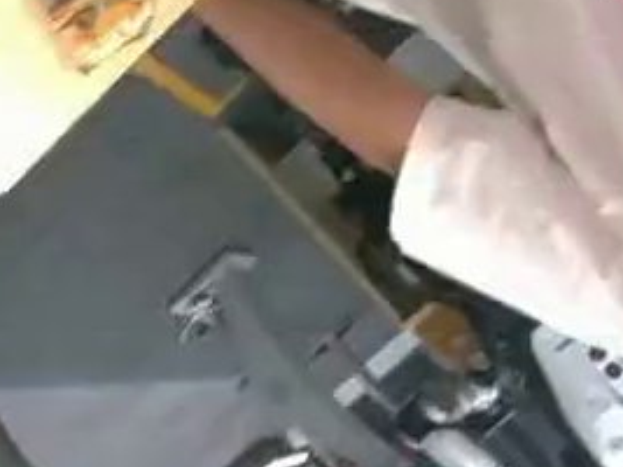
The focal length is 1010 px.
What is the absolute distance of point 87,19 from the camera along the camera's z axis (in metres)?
0.559

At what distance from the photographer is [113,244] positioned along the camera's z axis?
2.910m

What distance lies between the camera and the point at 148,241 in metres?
3.084

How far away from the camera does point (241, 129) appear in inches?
112.02

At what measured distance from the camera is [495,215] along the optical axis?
2.496ft

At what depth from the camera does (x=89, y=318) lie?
3.175 m

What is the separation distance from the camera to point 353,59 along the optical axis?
0.761 m

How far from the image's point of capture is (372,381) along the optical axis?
6146mm
